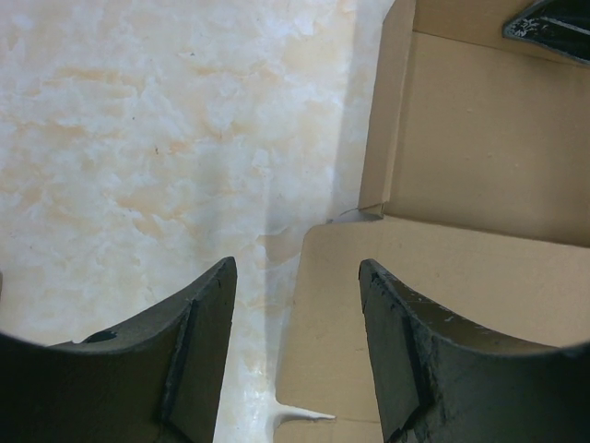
<question>Need the farther of the box located at (x=479, y=149) and pixel (x=550, y=250) from the camera.</question>
<answer>the box located at (x=479, y=149)</answer>
<question>distance from camera to pixel (x=389, y=326)?</question>
<answer>around 10.2cm</answer>
<question>Tell me the distance from the camera to pixel (x=5, y=150).</question>
<answer>around 29.7cm</answer>
<question>What's the camera's distance to pixel (x=446, y=272)?</question>
<answer>around 27.8cm</answer>
<question>How far does pixel (x=52, y=237) lie from the point of view of this shot?</question>
<answer>around 29.6cm</answer>
<question>Range to pixel (x=263, y=354)?</question>
<answer>around 30.9cm</answer>
<question>20cm — is pixel (x=181, y=42) closer than that to the camera?</question>
<answer>no</answer>
<question>How distant is pixel (x=5, y=150) from the box located at (x=479, y=149)?</question>
<answer>around 41.8cm</answer>
